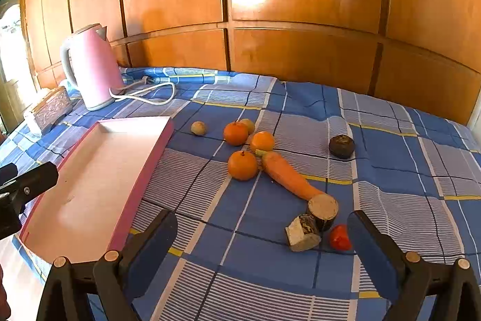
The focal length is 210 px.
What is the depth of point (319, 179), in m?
0.28
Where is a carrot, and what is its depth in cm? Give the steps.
Pixel: (276, 167)
Edge pixels: (279, 183), (293, 168)
Size in the image = √((293 − 279)² + (183 − 168)²) = 21 px
Physical size ≈ 2.6 cm
Depth = focal length × physical size ÷ size in the image = 210 × 2.6 ÷ 21 = 26.0 cm
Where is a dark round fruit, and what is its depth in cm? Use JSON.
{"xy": [341, 145], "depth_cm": 31.1}
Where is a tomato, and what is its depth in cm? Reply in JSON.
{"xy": [339, 242], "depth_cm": 18.8}
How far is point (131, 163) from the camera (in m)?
0.30
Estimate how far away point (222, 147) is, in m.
0.34
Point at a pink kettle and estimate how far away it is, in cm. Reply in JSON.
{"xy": [92, 70], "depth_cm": 41.3}
